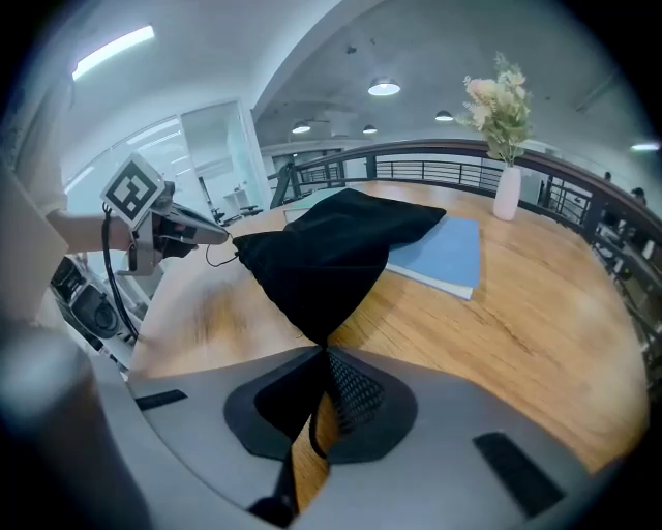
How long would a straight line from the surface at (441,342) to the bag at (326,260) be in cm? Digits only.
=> 12.8
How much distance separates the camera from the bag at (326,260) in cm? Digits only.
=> 16.4
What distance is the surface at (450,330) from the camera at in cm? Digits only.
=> 10.3
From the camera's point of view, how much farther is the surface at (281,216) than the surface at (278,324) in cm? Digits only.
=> 31.5
